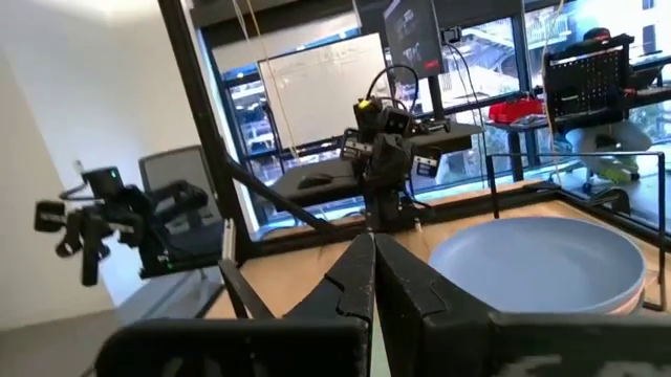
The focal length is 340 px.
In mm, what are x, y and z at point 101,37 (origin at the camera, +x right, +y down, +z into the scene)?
(-1931, -1216, 2692)

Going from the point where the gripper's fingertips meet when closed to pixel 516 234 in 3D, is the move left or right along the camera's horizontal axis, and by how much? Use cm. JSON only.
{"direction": "right", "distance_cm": 20.8}

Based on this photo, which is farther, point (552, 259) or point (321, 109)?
point (321, 109)

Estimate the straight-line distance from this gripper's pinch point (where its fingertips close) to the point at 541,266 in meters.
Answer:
0.350

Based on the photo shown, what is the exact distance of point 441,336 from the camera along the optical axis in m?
0.052

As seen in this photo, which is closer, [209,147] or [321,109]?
[209,147]

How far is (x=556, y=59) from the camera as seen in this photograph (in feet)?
7.189

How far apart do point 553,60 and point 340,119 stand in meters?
1.813

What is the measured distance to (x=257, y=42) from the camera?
3.454 metres

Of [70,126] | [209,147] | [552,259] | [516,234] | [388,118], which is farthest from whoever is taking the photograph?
[70,126]

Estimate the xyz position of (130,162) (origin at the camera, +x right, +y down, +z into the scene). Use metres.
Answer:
(-1.779, -0.220, 2.835)

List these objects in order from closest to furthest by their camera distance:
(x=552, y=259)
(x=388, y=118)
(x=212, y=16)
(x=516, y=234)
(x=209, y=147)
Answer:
(x=552, y=259), (x=516, y=234), (x=388, y=118), (x=209, y=147), (x=212, y=16)

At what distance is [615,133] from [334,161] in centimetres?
284.3

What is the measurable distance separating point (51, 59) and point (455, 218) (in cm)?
296.4

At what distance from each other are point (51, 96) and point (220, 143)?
241.8 centimetres

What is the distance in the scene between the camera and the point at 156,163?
2.325 meters

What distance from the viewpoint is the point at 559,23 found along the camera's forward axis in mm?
3197

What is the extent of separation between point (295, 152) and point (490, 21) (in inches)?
89.79

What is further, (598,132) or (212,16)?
(212,16)

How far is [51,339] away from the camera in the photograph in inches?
95.00

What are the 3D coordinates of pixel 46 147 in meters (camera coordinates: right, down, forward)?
(-2.022, -0.287, 2.299)

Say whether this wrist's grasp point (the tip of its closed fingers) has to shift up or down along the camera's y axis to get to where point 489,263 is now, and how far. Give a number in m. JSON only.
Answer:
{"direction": "down", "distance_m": 0.070}

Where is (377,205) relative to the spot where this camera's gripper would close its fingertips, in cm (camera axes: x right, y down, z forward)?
(7.1, 2.0, 67.5)

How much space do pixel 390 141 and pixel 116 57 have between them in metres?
3.123

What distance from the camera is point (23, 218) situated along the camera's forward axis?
247.6 centimetres

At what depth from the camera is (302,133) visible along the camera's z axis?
3.384 m

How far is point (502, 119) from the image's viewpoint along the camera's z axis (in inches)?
105.58
